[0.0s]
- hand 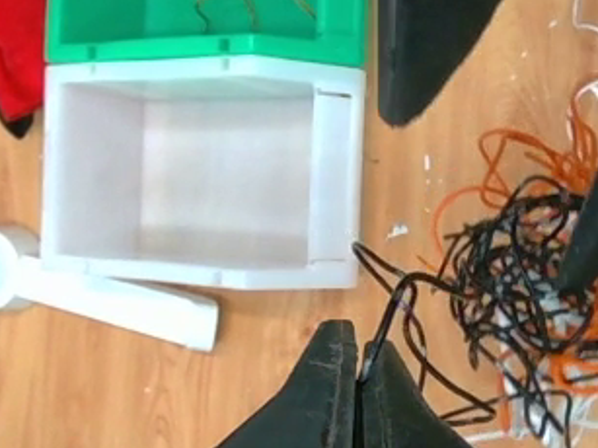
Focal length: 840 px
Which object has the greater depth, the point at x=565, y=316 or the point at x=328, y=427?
point at x=565, y=316
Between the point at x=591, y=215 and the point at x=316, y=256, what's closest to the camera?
point at x=591, y=215
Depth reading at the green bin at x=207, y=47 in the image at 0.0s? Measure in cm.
44.7
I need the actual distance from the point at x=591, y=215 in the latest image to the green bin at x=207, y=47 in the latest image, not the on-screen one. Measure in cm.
31.1
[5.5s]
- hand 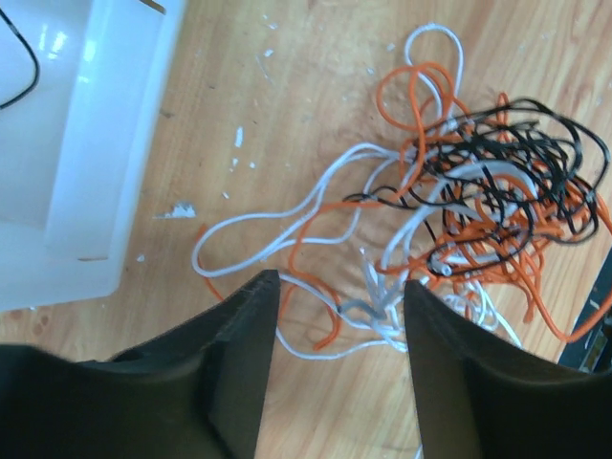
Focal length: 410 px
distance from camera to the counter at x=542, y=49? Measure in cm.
19.1
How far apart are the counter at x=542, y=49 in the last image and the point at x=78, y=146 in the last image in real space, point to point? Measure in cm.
20.5
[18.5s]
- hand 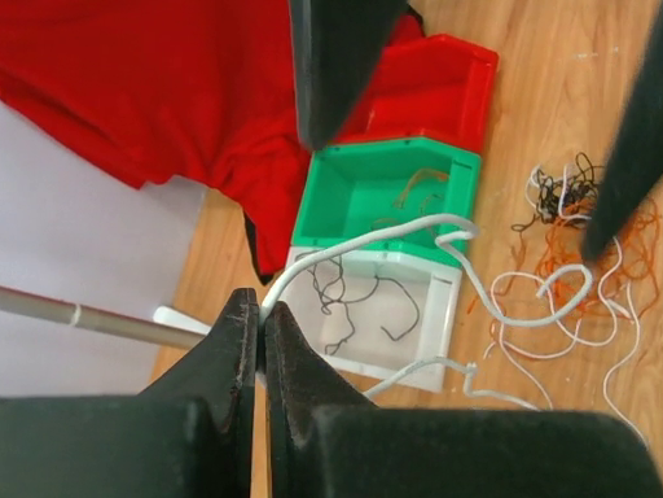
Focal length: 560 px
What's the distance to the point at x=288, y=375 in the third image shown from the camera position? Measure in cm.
9.1
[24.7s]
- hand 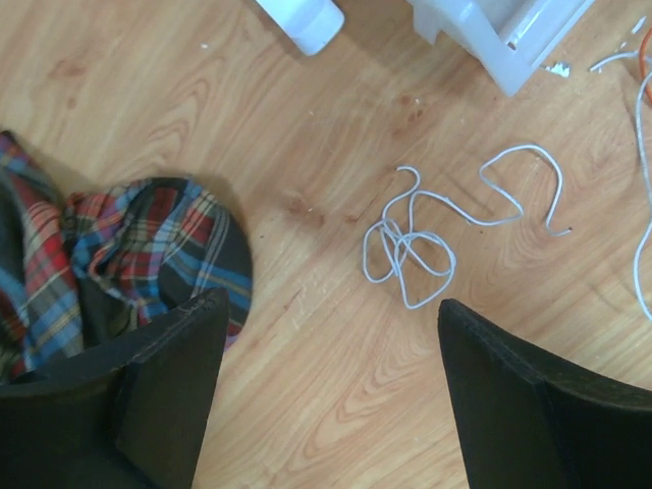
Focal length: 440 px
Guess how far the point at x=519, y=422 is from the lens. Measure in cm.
8.3
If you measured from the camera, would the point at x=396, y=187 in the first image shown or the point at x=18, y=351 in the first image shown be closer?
point at x=396, y=187 in the first image shown
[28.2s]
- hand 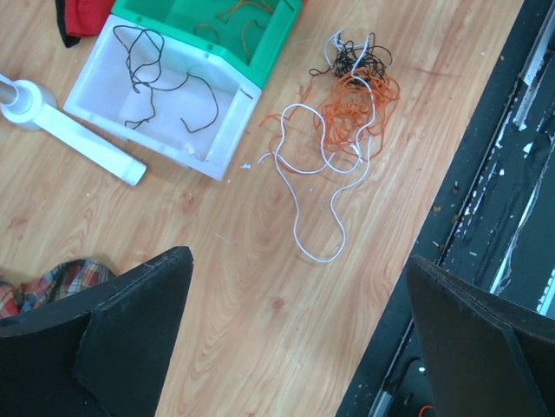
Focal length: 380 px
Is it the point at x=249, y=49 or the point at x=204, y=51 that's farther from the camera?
point at x=249, y=49
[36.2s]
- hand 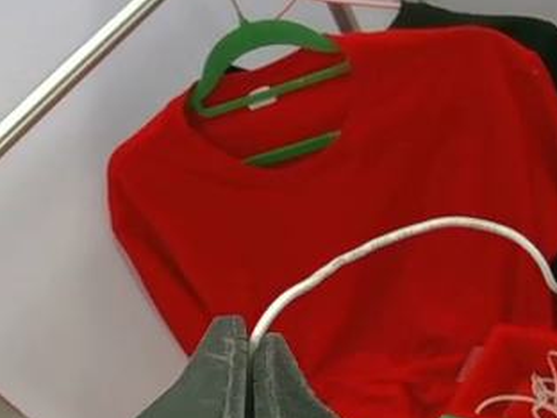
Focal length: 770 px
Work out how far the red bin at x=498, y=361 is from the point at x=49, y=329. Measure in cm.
45.6
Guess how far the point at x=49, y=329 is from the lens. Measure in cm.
76.9
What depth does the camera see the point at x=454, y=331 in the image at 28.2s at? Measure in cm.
9.6
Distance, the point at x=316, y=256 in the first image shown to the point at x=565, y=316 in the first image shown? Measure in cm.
13.4
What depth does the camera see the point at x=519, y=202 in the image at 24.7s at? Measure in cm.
25.8
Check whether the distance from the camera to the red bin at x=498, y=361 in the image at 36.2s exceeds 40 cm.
yep
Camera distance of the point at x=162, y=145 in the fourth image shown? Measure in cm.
29.1
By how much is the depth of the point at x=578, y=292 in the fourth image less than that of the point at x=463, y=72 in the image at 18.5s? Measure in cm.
37.9
